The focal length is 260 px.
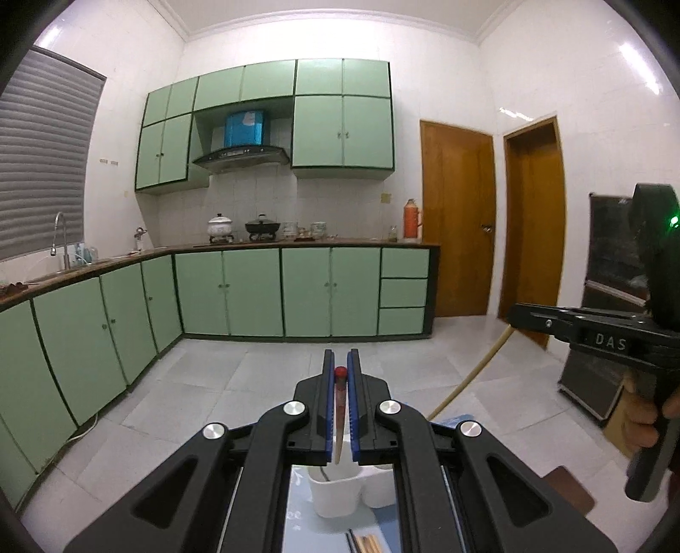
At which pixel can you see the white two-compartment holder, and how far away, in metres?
[336,494], 0.257 metres

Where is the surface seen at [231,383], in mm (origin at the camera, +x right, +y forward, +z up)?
(-668, 1440, -579)

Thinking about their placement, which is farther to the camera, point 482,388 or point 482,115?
point 482,115

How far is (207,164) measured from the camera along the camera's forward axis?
71.53 inches

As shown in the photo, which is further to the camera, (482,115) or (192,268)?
(482,115)

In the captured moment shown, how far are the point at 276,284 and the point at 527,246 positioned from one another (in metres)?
2.48

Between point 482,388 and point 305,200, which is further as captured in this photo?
point 305,200

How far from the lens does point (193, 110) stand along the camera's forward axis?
1607mm

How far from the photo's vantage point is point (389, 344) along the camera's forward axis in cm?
200.4

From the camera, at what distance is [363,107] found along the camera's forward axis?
5.549 feet

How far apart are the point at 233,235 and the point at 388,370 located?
72.07 inches

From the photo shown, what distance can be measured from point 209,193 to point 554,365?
341.6 centimetres

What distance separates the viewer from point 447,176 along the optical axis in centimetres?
227.4

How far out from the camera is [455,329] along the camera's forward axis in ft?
7.50

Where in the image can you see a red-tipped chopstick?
(340, 391)

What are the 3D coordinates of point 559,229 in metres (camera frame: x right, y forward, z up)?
(1.929, 1.631, 0.522)

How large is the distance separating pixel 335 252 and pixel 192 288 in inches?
47.25

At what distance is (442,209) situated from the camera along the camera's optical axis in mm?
2356

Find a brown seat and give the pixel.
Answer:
[570, 496]

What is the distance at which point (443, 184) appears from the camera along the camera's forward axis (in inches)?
90.29
